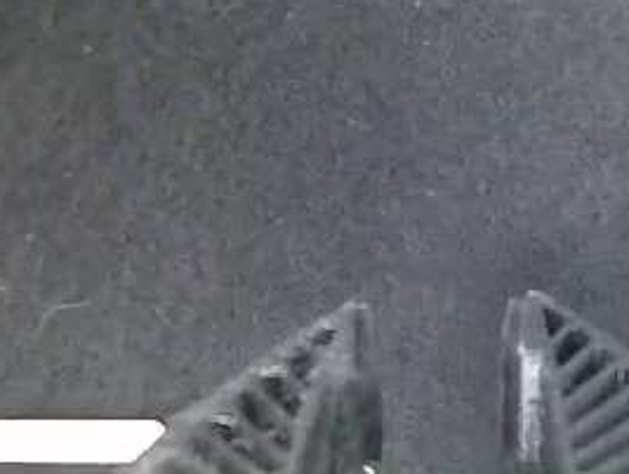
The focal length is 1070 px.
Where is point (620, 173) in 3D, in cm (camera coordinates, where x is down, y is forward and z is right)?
(-1.0, 16.3, 4.8)

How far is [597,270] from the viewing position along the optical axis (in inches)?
6.31

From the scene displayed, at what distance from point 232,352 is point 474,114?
5.2cm

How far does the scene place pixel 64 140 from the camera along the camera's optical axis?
16.9 centimetres

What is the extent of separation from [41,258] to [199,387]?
3.0cm

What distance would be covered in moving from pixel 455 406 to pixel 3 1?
0.094 metres

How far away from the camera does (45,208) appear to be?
167mm

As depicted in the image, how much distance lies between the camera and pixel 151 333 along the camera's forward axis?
0.533ft

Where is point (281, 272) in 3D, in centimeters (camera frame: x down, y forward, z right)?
(0.5, 16.3, -0.5)

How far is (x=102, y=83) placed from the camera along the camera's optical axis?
0.560 ft

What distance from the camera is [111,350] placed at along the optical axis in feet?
0.533

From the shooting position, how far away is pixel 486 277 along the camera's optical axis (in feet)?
0.529

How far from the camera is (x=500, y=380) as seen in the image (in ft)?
0.518

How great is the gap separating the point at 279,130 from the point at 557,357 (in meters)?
0.065

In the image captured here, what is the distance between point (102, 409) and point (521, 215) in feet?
0.223

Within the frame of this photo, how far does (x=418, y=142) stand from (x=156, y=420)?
0.057m

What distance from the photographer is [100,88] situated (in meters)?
0.171

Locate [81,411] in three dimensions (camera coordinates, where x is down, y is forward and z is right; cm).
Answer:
(2.5, 16.1, -3.3)
